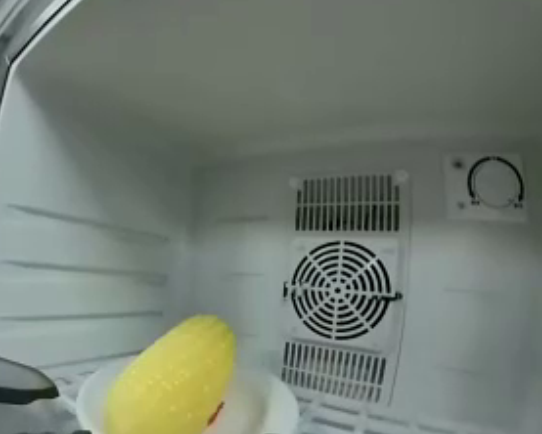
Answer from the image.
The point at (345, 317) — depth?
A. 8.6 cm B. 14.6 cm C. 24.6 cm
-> C. 24.6 cm
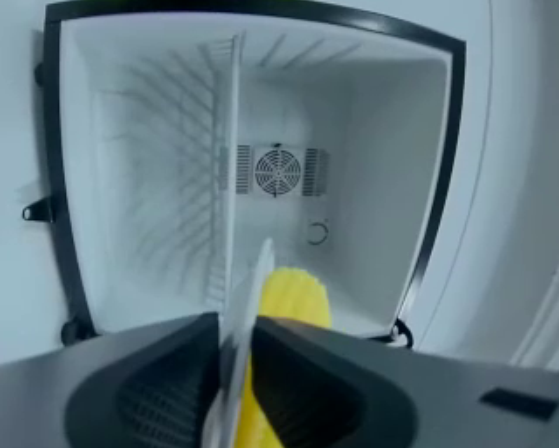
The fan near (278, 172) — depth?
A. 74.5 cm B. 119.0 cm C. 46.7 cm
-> C. 46.7 cm
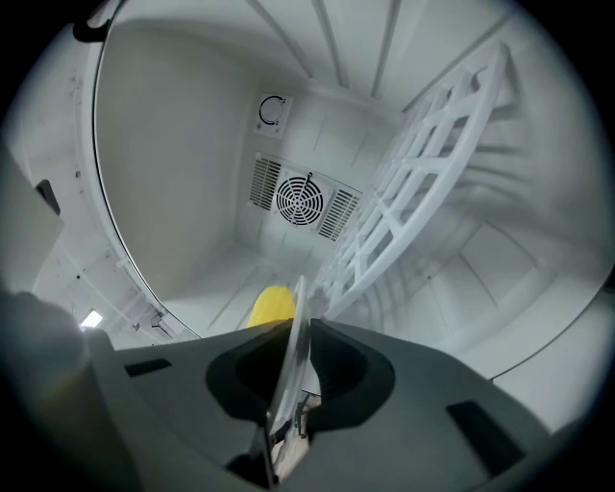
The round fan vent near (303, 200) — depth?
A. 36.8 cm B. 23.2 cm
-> B. 23.2 cm
